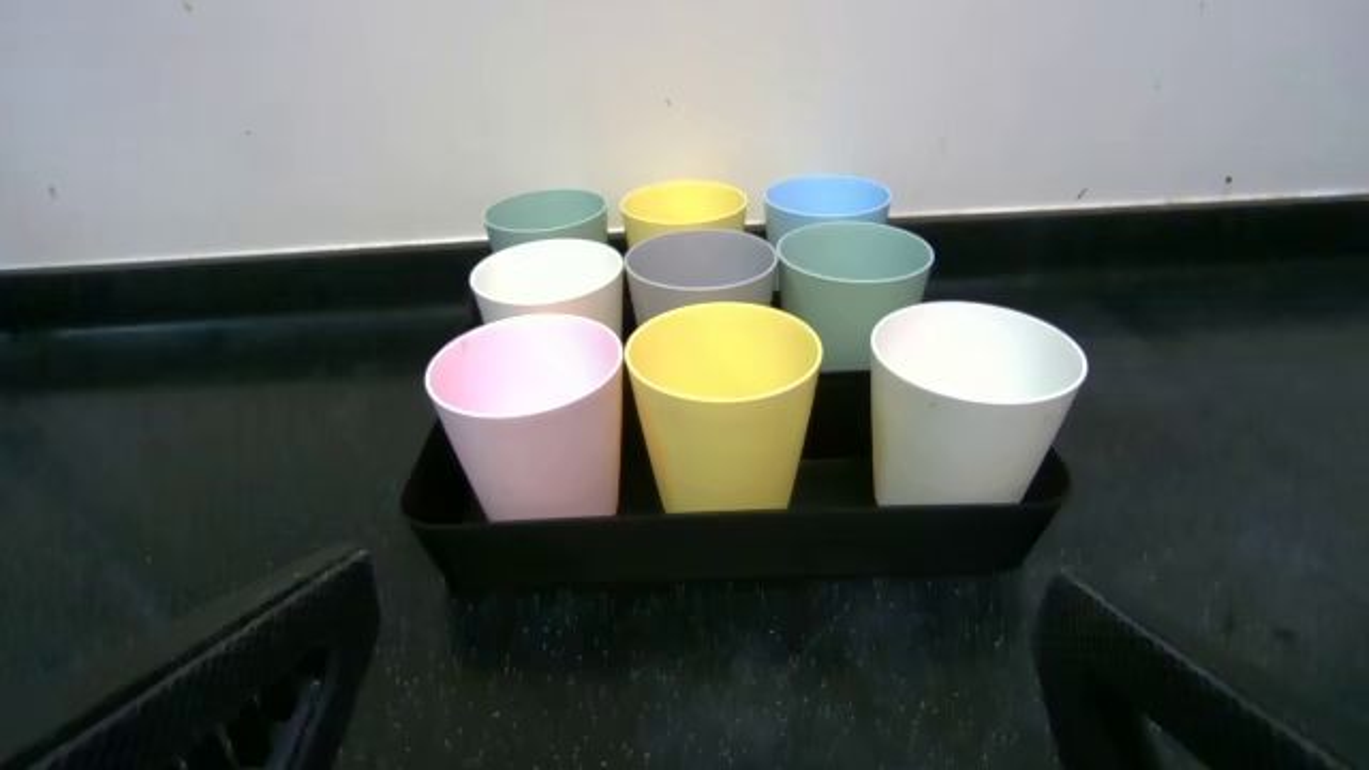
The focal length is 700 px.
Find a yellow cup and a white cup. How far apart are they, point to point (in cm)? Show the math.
Yellow cup: at (724, 356), depth ≈ 31.7 cm
White cup: at (976, 371), depth ≈ 29.7 cm
Offset in the image plane ≈ 10.7 cm
Depth offset = 31.7 - 29.7 = 2.0 cm
Total distance = sqrt(offset in the image plane^2 + depth offset^2) = sqrt(10.7^2 + 2.0^2) = 10.9 cm
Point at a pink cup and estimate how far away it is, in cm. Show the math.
Position in the image: (525, 375)
Edge pixels: (524, 317), (524, 518)
Span in the image = 518 - 317 = 201 px
True span ≈ 8.9 cm
Depth = focal length * true span / span in the image = 700 * 8.9 / 201 = 31.0 cm
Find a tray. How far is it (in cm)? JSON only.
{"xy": [828, 537], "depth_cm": 28.0}
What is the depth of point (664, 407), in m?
0.257
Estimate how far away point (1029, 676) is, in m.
0.250
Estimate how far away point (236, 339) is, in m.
0.522
